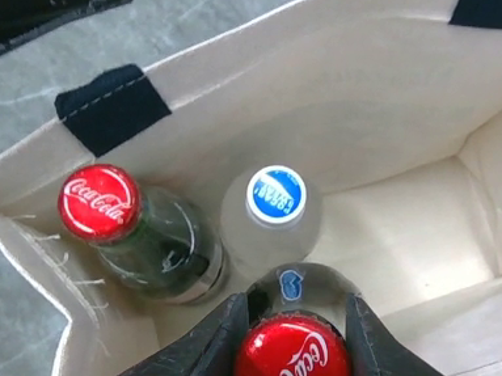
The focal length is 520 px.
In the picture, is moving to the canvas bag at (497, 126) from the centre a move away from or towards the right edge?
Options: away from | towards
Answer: towards
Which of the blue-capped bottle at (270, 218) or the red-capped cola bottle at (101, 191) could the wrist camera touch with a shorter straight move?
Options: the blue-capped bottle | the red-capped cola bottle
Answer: the red-capped cola bottle
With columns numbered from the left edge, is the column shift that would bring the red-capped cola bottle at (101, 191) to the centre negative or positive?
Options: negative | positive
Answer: positive
